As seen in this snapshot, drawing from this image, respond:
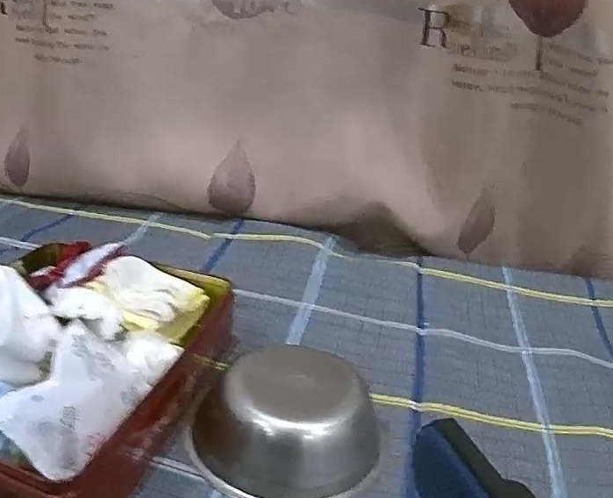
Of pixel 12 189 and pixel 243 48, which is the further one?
pixel 12 189

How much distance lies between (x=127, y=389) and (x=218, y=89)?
38.2 centimetres

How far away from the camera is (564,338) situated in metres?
0.479

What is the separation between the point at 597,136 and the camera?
0.500 m

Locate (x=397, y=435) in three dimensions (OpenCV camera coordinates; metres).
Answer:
(0.064, 0.120, 0.338)

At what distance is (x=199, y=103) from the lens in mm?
576

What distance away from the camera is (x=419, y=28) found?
532 millimetres

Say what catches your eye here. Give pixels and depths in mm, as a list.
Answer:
- upturned stainless steel bowl [291, 426]: 279 mm

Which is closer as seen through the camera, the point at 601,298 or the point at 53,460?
the point at 53,460

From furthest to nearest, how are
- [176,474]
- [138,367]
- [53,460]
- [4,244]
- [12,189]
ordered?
[12,189], [4,244], [138,367], [176,474], [53,460]

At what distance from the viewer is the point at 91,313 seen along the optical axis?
0.301m

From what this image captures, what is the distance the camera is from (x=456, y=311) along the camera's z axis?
0.504 m

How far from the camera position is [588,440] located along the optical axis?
13.64 inches

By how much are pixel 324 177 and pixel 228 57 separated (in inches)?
6.61

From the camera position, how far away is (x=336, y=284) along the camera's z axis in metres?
0.519

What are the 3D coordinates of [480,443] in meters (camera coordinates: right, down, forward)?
(0.123, 0.128, 0.338)

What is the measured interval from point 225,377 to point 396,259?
0.314 meters

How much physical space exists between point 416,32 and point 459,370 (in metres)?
0.342
